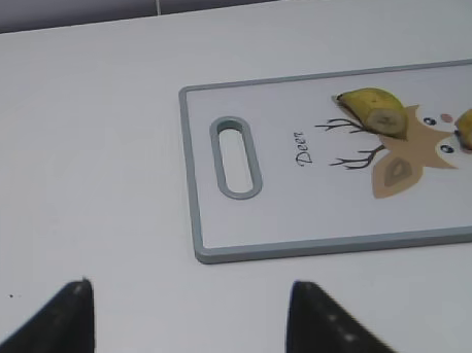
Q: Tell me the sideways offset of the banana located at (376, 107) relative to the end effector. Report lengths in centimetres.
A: 18 centimetres to the right
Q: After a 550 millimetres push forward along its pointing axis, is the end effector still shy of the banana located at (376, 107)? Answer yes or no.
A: no
